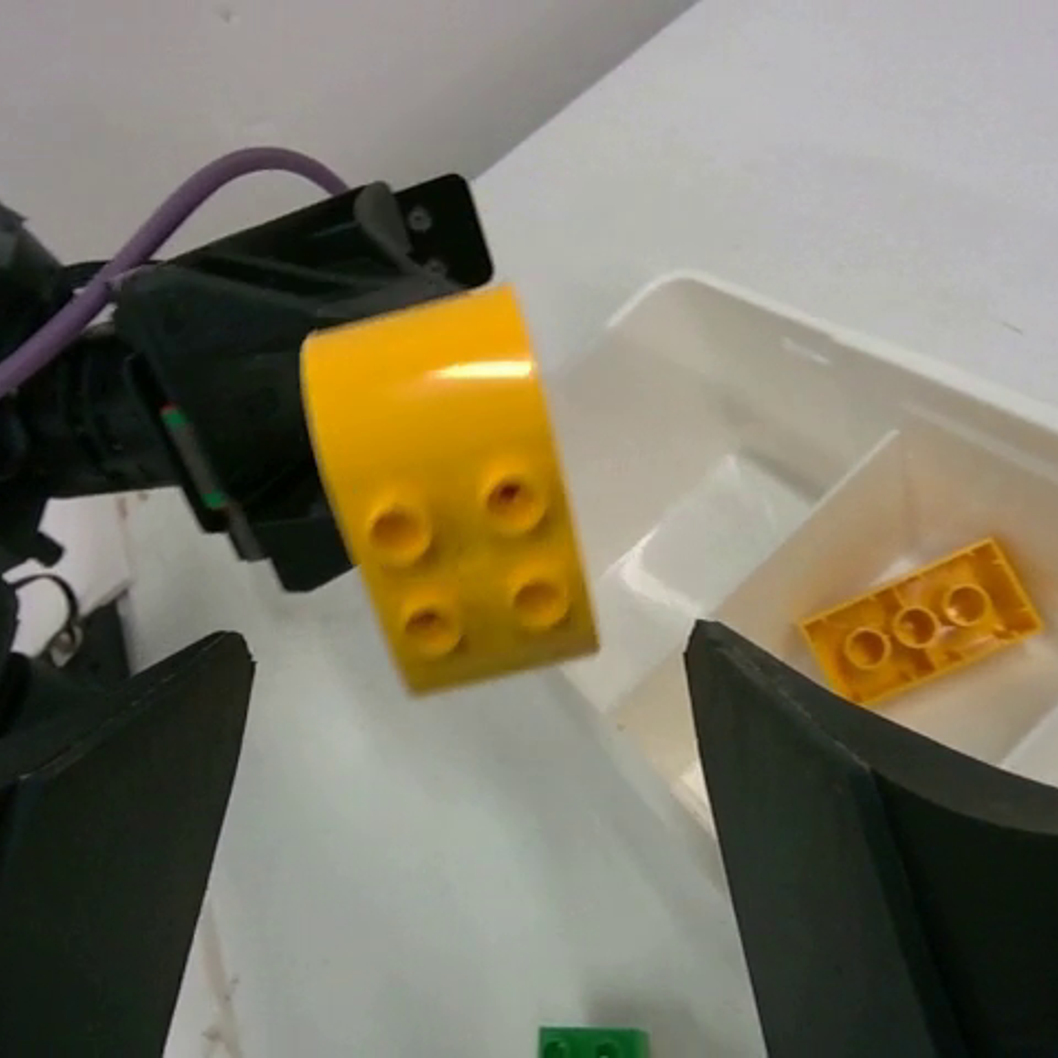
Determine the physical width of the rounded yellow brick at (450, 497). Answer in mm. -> 30mm
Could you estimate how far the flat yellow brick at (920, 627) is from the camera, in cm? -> 27.3cm
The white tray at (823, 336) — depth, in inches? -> 10.6in
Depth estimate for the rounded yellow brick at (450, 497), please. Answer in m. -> 0.114m
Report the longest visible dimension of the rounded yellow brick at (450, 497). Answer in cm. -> 5.2cm
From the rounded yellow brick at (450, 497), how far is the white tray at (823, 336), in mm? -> 198mm
